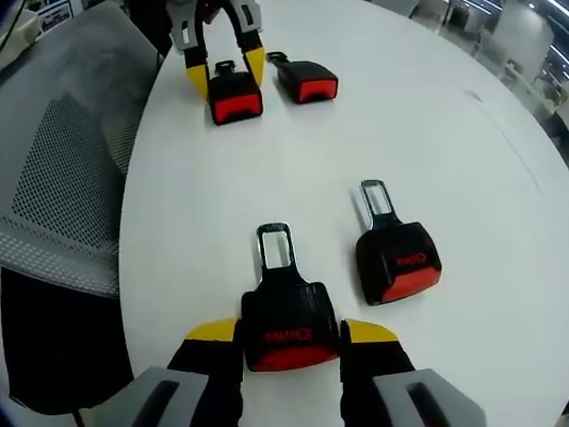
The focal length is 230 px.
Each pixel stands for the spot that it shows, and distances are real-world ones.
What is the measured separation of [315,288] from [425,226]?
11.8 centimetres

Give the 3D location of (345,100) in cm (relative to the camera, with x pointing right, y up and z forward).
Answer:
(7.7, 14.3, 25.3)

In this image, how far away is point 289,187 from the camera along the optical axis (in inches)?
7.14

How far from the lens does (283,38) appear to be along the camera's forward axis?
362 mm

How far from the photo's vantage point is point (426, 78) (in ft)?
1.075

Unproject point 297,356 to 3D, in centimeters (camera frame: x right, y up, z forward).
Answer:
(0.7, -7.5, 10.2)

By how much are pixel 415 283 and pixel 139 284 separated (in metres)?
0.192

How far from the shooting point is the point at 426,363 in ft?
0.373

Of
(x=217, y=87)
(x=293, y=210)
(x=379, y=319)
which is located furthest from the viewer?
(x=217, y=87)

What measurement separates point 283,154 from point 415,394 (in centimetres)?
19.3

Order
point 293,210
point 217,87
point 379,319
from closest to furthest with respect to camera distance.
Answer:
1. point 379,319
2. point 293,210
3. point 217,87

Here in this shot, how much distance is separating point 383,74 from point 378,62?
0.051m

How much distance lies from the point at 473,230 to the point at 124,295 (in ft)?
1.049

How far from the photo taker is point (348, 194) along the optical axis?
0.181 metres

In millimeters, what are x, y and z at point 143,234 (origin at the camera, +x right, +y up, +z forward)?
(-113, -16, 156)

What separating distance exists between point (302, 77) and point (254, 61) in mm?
57

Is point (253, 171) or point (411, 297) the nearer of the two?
point (411, 297)

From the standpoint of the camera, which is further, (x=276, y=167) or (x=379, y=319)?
(x=276, y=167)

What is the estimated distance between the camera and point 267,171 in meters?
0.189

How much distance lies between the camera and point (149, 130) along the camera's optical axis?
21.9 centimetres

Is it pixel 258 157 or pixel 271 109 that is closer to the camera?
pixel 258 157

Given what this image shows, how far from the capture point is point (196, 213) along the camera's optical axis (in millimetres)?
167

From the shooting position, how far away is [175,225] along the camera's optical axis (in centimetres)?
16.1
